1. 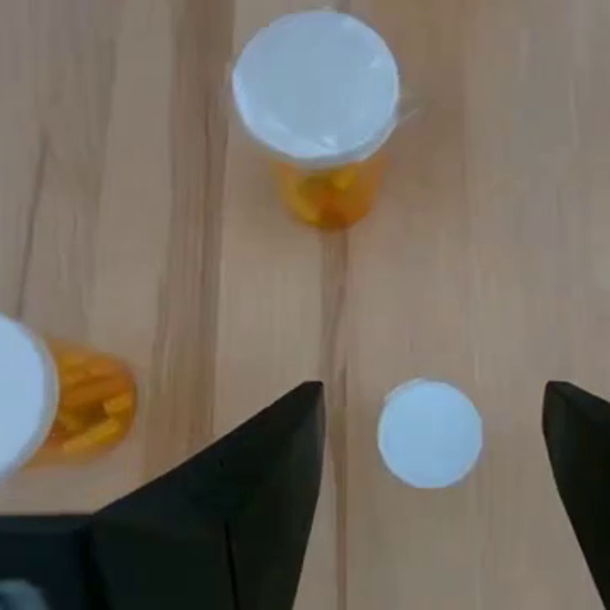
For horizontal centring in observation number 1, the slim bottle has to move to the left.
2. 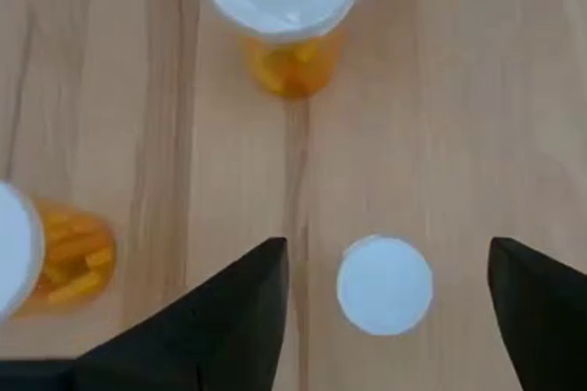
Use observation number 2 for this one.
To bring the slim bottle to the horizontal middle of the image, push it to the left.
